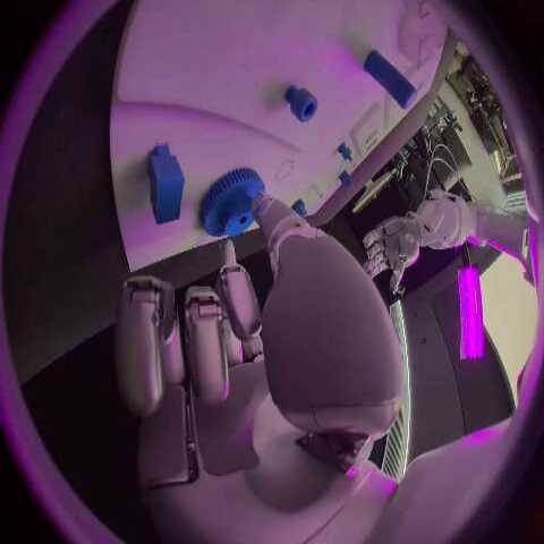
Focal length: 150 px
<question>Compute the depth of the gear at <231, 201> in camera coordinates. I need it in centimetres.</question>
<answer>11.3 centimetres.</answer>
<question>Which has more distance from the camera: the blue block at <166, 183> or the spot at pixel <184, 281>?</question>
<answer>The spot at pixel <184, 281>.</answer>
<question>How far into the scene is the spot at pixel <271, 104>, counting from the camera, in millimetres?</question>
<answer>77 millimetres.</answer>
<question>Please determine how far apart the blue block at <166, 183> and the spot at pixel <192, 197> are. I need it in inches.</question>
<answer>2.2 inches.</answer>
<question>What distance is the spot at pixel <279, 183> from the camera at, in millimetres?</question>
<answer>165 millimetres.</answer>
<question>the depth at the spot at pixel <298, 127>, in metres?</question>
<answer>0.107 metres.</answer>
